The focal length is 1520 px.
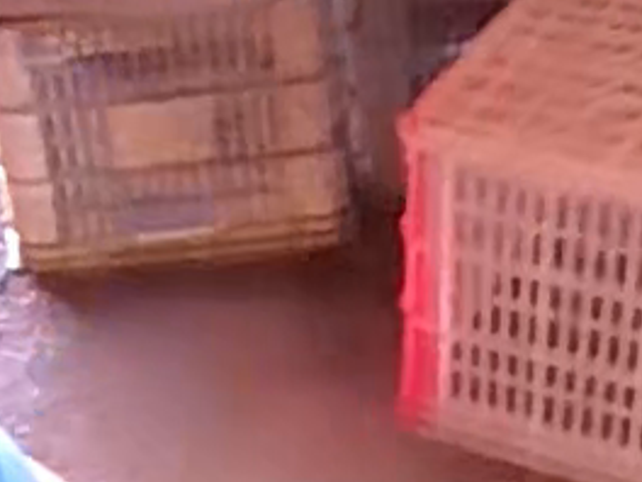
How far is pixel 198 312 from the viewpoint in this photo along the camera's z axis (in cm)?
153.6

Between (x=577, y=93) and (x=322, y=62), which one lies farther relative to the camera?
(x=322, y=62)

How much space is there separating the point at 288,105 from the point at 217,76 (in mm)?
73

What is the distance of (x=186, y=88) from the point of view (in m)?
1.419

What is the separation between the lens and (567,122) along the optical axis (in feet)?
3.824

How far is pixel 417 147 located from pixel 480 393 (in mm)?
223

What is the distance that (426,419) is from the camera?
126.0cm

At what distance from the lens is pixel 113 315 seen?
4.976ft

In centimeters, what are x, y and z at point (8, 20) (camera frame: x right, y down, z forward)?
(-27.3, -19.2, 132.8)

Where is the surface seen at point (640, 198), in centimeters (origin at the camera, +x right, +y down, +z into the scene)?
(22.8, -3.0, 108.5)

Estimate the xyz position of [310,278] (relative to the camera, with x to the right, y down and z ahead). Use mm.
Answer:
(-11, 38, 1527)

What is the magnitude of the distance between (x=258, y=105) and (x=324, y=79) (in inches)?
2.65

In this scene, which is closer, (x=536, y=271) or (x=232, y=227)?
(x=536, y=271)

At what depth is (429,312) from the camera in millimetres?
1213

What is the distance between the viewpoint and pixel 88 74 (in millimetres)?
1362

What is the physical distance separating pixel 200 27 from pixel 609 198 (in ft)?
1.481

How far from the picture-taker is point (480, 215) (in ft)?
3.806

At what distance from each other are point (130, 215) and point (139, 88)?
0.453 ft

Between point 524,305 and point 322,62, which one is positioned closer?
point 524,305

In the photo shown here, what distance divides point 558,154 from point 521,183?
1.64 inches

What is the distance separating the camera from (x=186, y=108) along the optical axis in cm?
142.9
